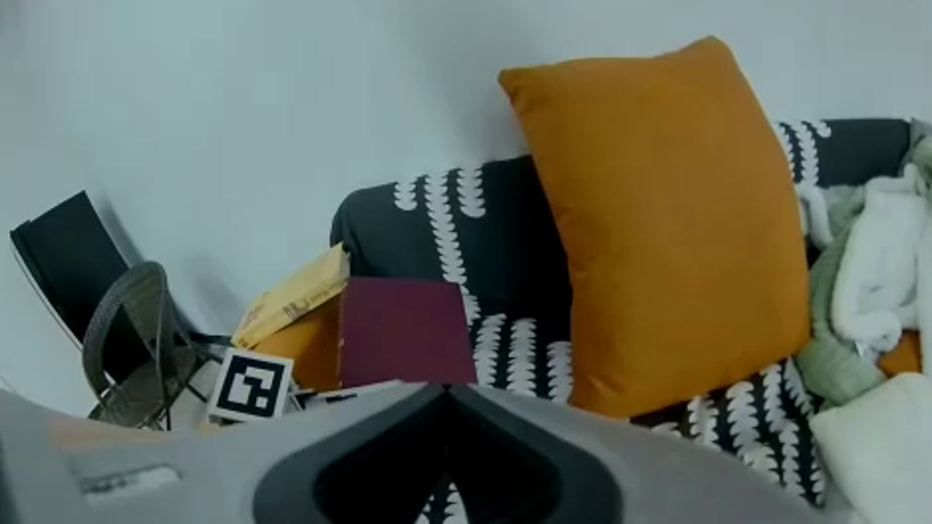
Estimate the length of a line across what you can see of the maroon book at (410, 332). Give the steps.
Real size ≈ 15.6 cm
Endpoints: (340, 332), (466, 332)
Size in the image = 466 − 340 = 126 px
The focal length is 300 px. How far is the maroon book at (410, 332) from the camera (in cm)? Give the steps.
Depth = focal length × real size / size in the image = 300 × 15.6 / 126 = 37.1 cm
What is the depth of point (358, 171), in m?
0.631
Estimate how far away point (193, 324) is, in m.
1.344
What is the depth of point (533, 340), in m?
0.521
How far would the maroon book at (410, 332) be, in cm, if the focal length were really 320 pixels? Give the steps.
Depth = focal length × real size / size in the image = 320 × 15.6 / 126 = 39.6 cm
